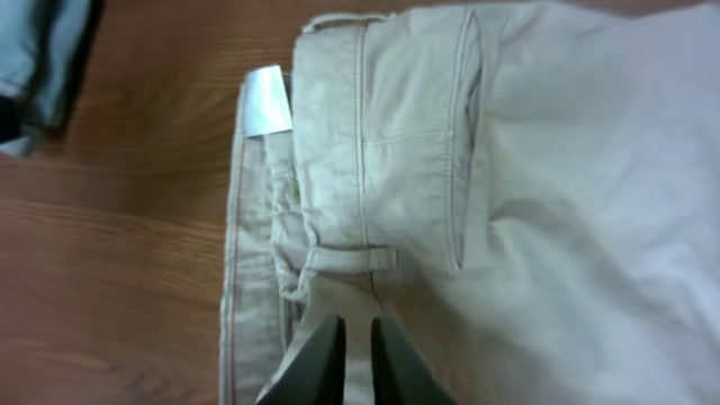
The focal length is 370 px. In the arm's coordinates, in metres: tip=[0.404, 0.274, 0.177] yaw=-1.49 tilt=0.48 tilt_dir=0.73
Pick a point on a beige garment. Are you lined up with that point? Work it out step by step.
Beige garment: pixel (501, 147)
Spot straight below the gripper: (416, 256)
Gap right in the image ≈ 0.041 m
Gap up in the image ≈ 0.057 m
Image right, in the arm's axes = (cos(yaw), sin(yaw)) = (cos(-1.49), sin(-1.49)) = (0.081, -0.997)
Image up, in the arm's axes = (-sin(yaw), cos(yaw)) = (0.997, 0.081)
Move = gap right · image right + gap up · image up = 0.041 · (0.081, -0.997) + 0.057 · (0.997, 0.081) = (0.060, -0.036) m
New position = tip + move = (0.404, 0.274) + (0.060, -0.036) = (0.464, 0.238) m
Length of the move = √(0.060² + (-0.036)²) = 0.070 m
Lined up (within 0.02 m)? 0.070 ≥ 0.02, so no
